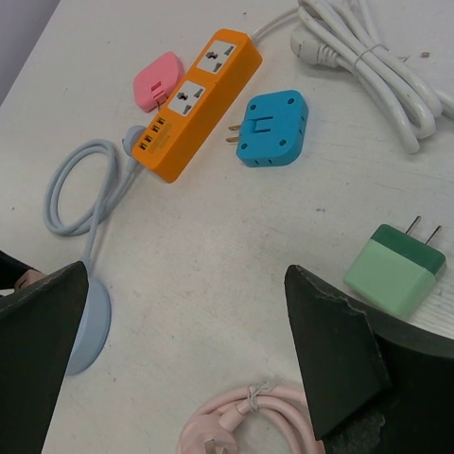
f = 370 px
Left/right direction to push the pink plug at (155, 82) to the green two-pronged plug at (394, 271): right.
Pushing the green two-pronged plug at (394, 271) to the pink plug at (155, 82) moves it, in depth from the camera, farther
In this photo, the way the orange power strip must go, left or right, to reach the green two-pronged plug at (394, 271) is right.
Pushing the orange power strip to the green two-pronged plug at (394, 271) moves it, in depth from the camera, closer
For the green two-pronged plug at (394, 271) versus the orange power strip in the camera frame, the vertical direction is down.
Sliding the green two-pronged plug at (394, 271) over to the pink plug at (155, 82) would move it in the image in this vertical direction: up.
